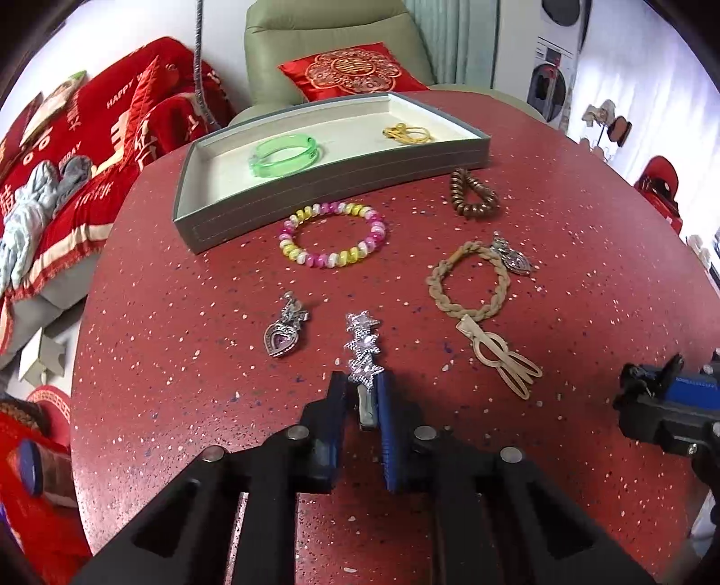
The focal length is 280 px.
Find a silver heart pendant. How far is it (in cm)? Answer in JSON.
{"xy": [281, 338], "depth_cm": 14.1}
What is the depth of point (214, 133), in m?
0.27
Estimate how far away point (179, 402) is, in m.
0.13
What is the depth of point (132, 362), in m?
0.14
